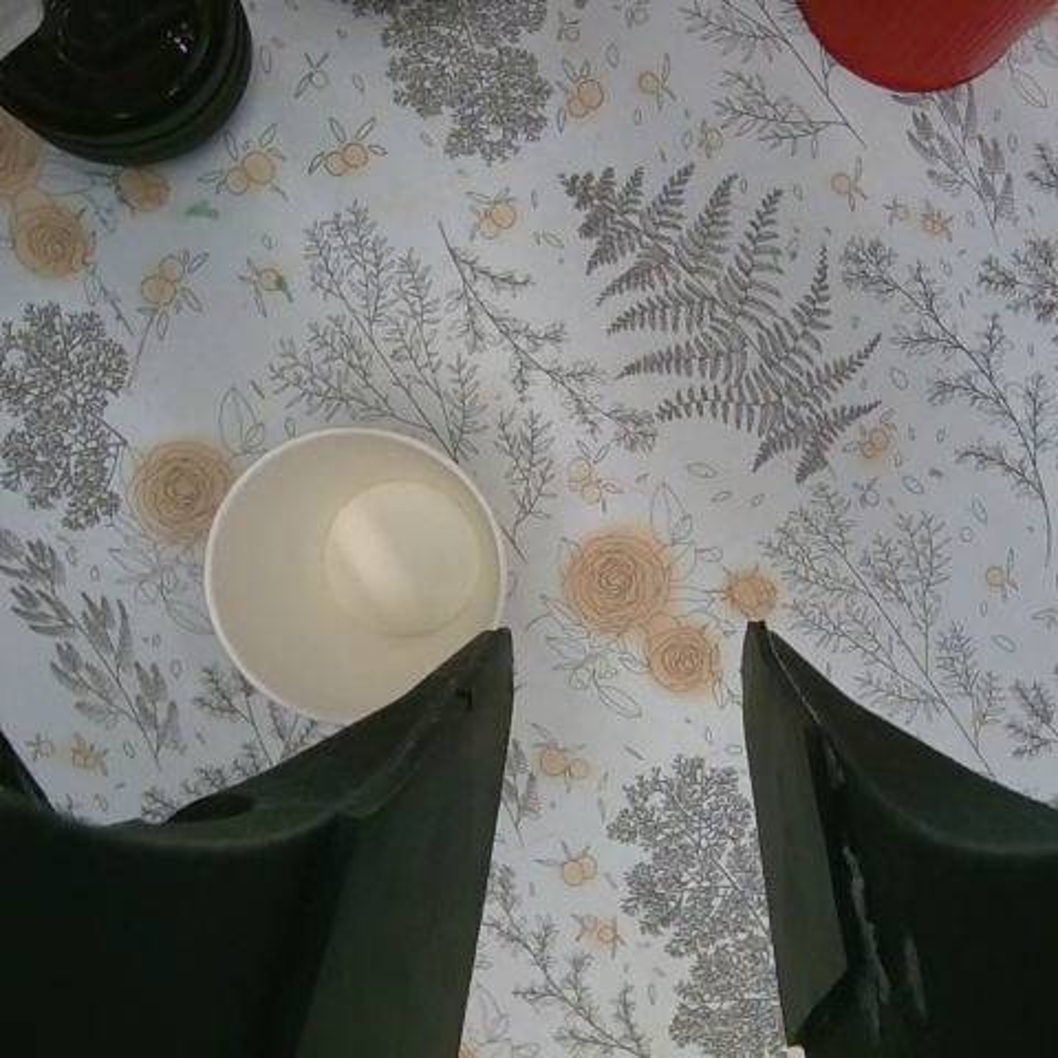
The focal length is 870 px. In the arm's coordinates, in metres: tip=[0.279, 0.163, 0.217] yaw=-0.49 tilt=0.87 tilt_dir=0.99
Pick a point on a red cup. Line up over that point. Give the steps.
Red cup: pixel (911, 45)
Going straight down, the gripper lands at: (577, 581)
Error right in the image ≈ 0.125 m
Error up in the image ≈ 0.207 m
Image right, in the arm's axes = (cos(yaw), sin(yaw)) = (cos(-0.49), sin(-0.49)) = (0.882, -0.471)
Image up, in the arm's axes = (-sin(yaw), cos(yaw)) = (0.471, 0.882)
Move = error right × image right + error up × image up = 0.125 × (0.882, -0.471) + 0.207 × (0.471, 0.882) = (0.208, 0.124) m
Target = tip + move = (0.279, 0.163) + (0.208, 0.124) = (0.487, 0.287) m
Length of the move = √(0.208² + 0.124²) = 0.242 m
Already lined up (within 0.02 m)? 0.242 ≥ 0.02, so no
